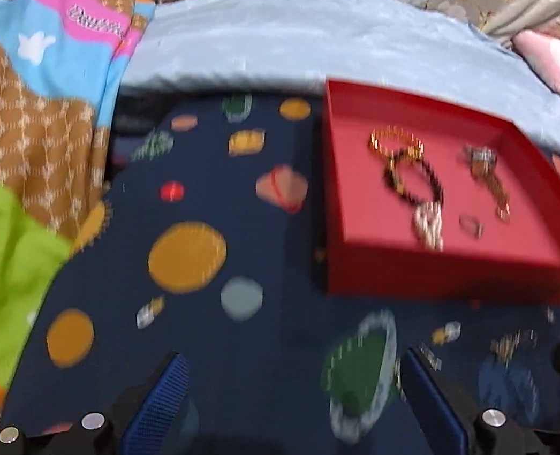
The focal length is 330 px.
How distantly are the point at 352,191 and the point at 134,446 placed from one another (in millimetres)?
236

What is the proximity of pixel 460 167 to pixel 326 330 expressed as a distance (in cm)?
24.5

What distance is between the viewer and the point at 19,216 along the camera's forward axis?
0.225 m

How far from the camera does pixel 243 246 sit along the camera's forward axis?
217 millimetres

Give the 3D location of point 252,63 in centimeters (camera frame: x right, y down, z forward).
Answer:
(-3.4, -20.4, 37.3)

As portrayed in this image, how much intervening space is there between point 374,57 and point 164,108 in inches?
12.55

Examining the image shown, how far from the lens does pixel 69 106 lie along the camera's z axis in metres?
0.293

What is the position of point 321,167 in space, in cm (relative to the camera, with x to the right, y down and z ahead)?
(3.6, -5.3, 28.6)

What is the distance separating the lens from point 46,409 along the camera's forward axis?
0.127 metres

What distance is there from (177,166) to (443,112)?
0.957 ft

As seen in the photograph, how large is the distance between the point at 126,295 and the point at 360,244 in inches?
5.55

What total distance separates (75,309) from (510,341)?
0.284 metres

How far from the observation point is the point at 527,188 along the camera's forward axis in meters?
0.291

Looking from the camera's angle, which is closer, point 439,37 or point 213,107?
point 213,107

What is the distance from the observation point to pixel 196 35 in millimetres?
460

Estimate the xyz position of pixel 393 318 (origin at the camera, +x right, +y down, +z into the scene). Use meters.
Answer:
(0.067, 0.053, 0.180)

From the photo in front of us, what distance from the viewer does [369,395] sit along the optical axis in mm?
149

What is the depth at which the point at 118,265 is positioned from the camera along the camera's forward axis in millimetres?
201

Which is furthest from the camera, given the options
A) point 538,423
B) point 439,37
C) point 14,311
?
point 439,37

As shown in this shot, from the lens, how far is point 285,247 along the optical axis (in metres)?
0.217

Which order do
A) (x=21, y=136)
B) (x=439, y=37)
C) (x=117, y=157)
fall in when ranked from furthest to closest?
(x=439, y=37), (x=117, y=157), (x=21, y=136)

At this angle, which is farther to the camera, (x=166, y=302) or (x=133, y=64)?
(x=133, y=64)

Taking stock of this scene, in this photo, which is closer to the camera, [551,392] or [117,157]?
[551,392]
